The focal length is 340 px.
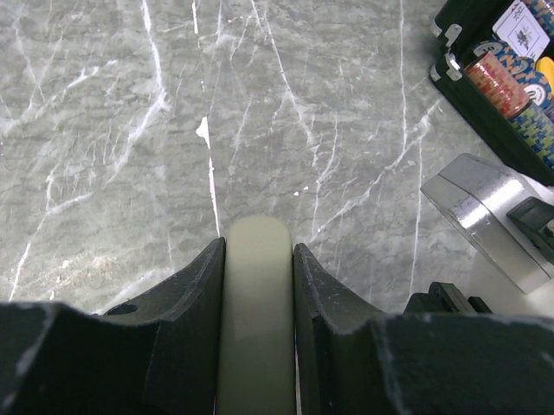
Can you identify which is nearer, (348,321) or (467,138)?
(348,321)

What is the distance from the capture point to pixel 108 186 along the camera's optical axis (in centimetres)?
23.6

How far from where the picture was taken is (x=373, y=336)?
3.9cm

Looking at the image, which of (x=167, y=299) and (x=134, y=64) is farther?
(x=134, y=64)

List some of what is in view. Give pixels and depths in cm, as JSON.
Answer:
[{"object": "white card", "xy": [524, 26], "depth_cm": 41.3}, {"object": "marbled table", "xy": [131, 130], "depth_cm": 25.0}, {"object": "stapler", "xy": [257, 347], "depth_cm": 11.6}]

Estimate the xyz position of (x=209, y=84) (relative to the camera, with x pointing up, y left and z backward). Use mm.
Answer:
(104, 56, -281)

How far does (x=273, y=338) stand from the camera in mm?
118

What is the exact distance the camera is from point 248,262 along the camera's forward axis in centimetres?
13.1

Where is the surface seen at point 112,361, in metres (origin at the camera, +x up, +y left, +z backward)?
(-0.023, 0.024, -0.050)

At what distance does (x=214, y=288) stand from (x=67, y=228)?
159mm

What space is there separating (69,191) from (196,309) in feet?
0.607

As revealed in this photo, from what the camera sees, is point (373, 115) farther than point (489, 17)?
No

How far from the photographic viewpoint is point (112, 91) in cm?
25.2

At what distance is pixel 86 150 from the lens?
9.31 inches

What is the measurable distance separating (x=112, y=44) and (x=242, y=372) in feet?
0.861

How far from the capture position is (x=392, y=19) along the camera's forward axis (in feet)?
1.237

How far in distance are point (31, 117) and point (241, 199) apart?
0.511 ft

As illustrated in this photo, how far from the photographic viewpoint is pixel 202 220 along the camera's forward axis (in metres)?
0.252
